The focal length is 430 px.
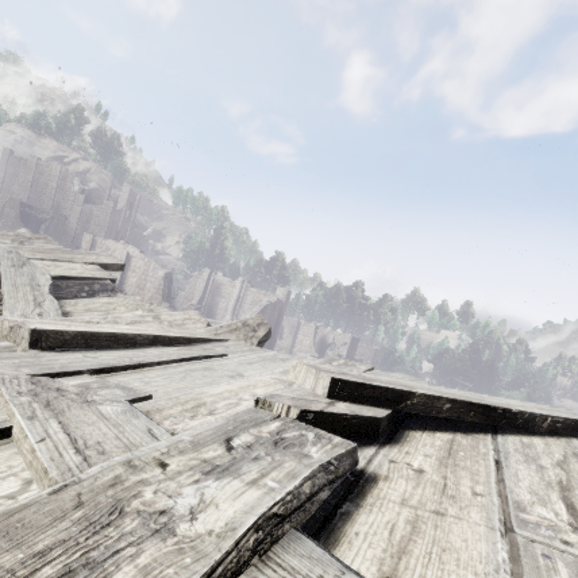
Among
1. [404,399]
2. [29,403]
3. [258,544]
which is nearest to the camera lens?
[258,544]

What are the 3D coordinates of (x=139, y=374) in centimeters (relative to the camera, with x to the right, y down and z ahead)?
(-109, 63, 300)

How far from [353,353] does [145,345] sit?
172 feet

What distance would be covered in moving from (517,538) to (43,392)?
213 centimetres

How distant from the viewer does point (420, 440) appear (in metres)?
2.72

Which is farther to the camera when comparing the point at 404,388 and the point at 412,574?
the point at 404,388

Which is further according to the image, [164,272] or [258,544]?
[164,272]

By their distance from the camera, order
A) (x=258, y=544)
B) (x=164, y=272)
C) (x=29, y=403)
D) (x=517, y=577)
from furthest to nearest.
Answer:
1. (x=164, y=272)
2. (x=29, y=403)
3. (x=517, y=577)
4. (x=258, y=544)

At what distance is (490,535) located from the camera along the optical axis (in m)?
1.66

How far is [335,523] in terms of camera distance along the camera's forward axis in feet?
4.90

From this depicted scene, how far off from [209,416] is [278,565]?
1.29 meters

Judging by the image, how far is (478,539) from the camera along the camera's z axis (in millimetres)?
1606

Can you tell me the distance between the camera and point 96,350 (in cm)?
339

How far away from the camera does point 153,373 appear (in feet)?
10.2

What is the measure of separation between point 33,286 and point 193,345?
2.14m

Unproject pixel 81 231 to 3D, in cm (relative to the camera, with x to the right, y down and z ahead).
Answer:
(-3361, -915, 6695)

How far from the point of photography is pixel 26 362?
255 cm

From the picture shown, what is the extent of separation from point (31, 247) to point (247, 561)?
22.2 feet

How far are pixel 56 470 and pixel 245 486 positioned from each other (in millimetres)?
591

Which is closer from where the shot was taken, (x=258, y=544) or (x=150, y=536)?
(x=150, y=536)

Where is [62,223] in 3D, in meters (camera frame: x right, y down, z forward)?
(-34.32, -9.80, 62.42)

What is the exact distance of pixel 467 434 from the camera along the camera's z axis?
3.10 meters

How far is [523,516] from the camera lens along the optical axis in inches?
74.7
